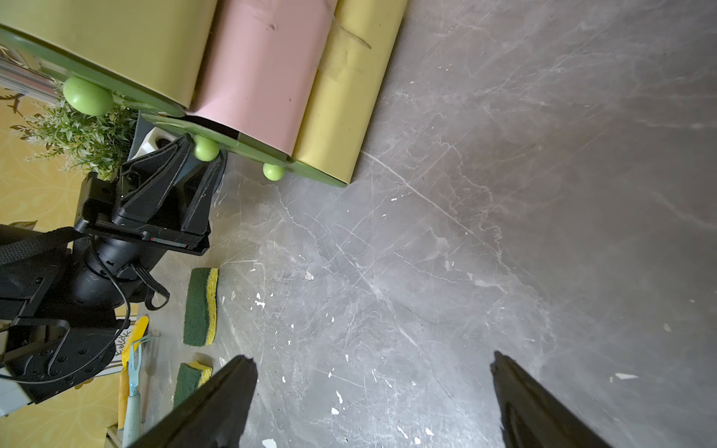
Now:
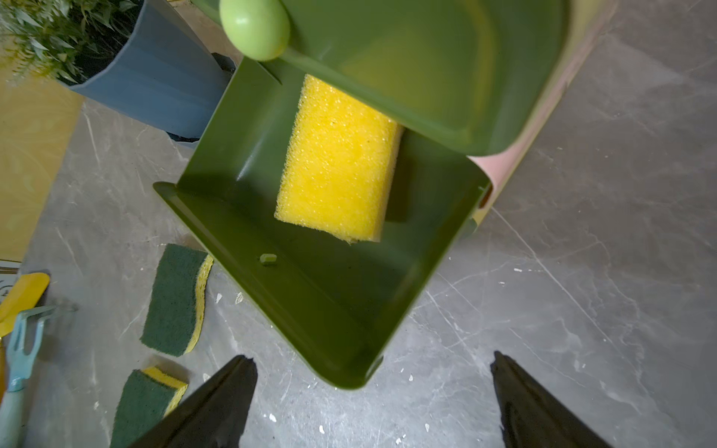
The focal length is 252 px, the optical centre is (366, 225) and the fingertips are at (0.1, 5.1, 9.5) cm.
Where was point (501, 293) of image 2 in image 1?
[385, 224]
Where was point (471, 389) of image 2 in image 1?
[373, 314]
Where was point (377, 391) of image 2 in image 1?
[313, 337]
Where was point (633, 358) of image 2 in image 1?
[492, 241]
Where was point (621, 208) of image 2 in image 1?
[465, 107]
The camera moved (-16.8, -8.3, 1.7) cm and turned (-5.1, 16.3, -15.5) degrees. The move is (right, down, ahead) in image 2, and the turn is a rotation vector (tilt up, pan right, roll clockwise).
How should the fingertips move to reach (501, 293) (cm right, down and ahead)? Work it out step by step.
Same point in image 1: (385, 224)
Lens distortion: small
With the camera's turn undone = (385, 224) rotated by (5.1, -16.3, 15.5) degrees = (316, 197)
Shift in x = 316 - 501 = -185 px
Pixels from centre = 316 - 366 = -50 px
Depth = (focal length * move right - pixels from centre * move ahead) / shift = (252 * (-16.8) - (-50) * 1.7) / (-185) = (-4233.6 - (-85)) / (-185) = -4148.6 / (-185) = 22.4 cm
Right of the camera: about 12.0 cm
Down from the camera: about 5.6 cm
From the fingertips = (right, down, depth) - fingertips = (12.0, 5.6, 22.4) - (0.1, 5.1, 9.5) = (11.9, 0.5, 12.9) cm
Is that point where the fingertips would close? no
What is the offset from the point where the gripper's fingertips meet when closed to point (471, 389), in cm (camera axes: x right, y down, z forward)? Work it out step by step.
Same point in image 1: (373, 314)
Lens distortion: small
With the camera's turn undone = (373, 314) rotated by (5.1, -16.3, 15.5) degrees = (280, 282)
Shift in x = 280 - 471 = -191 px
Pixels from centre = 280 - 366 = -86 px
Depth = (focal length * move right - pixels from centre * move ahead) / shift = (252 * (-16.8) - (-86) * 1.7) / (-191) = (-4233.6 - (-146.2)) / (-191) = -4087.4 / (-191) = 21.4 cm
Right of the camera: about 8.9 cm
Down from the camera: about 13.0 cm
From the fingertips = (right, down, depth) - fingertips = (8.9, 13.0, 21.4) - (0.1, 5.1, 9.5) = (8.8, 7.9, 11.9) cm
Is that point where the fingertips would close? no
